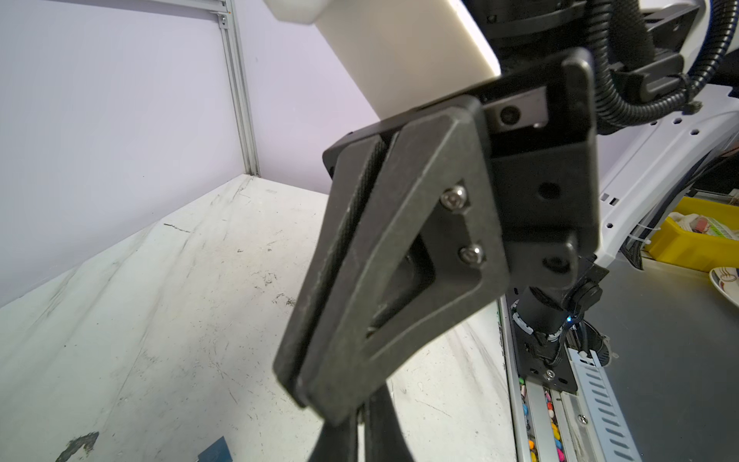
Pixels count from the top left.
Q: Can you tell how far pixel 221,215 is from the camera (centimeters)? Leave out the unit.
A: 60.2
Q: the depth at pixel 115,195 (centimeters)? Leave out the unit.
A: 50.2
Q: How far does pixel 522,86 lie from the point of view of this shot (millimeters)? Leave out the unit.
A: 80
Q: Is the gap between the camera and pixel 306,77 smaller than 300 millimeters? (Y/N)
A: N
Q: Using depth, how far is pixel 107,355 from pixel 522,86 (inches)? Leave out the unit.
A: 19.6
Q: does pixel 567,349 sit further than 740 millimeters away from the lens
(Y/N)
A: N
